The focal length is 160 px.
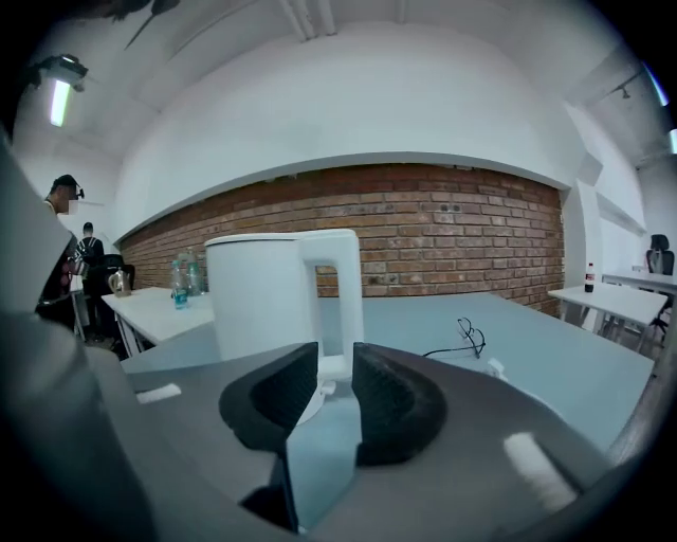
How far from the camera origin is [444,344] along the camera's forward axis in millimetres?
310

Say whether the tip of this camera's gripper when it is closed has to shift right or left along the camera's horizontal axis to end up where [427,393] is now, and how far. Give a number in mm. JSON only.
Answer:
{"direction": "right", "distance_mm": 43}

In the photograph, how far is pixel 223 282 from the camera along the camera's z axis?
148mm

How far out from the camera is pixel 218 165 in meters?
0.736

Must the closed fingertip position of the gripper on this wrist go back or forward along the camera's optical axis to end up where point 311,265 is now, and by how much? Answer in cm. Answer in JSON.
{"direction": "forward", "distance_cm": 6.5}

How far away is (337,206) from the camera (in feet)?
2.526

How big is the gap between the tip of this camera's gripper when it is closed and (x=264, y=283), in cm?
8.6

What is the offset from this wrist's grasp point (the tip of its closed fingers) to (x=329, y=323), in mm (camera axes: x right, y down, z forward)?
(-15, 132, 389)

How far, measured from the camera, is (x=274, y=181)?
2.682 feet

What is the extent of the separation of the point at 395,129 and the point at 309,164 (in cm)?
43.4

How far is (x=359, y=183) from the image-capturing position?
0.742m

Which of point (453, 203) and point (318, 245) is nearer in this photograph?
point (318, 245)

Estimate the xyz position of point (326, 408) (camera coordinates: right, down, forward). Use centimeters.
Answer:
(-1.4, 20.3, 18.3)

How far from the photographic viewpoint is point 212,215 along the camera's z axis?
912 mm

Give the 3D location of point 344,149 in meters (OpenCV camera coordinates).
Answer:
(0.035, -0.519, 0.619)

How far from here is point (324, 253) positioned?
16.4 centimetres

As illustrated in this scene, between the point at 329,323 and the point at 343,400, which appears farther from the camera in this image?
the point at 329,323

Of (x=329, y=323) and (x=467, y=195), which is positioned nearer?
(x=329, y=323)

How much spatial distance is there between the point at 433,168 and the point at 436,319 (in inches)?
28.43

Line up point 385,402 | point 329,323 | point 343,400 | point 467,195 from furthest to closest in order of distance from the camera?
point 467,195
point 329,323
point 343,400
point 385,402

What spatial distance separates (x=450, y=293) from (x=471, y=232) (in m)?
0.330

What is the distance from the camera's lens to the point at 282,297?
158 mm

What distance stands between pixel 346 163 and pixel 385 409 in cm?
84.0

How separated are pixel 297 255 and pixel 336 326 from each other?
1.193 ft

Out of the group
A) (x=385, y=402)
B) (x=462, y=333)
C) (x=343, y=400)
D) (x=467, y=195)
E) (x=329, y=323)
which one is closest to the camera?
(x=385, y=402)

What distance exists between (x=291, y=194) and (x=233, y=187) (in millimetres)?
387

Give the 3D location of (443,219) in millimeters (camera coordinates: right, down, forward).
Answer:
(526, -228, 679)
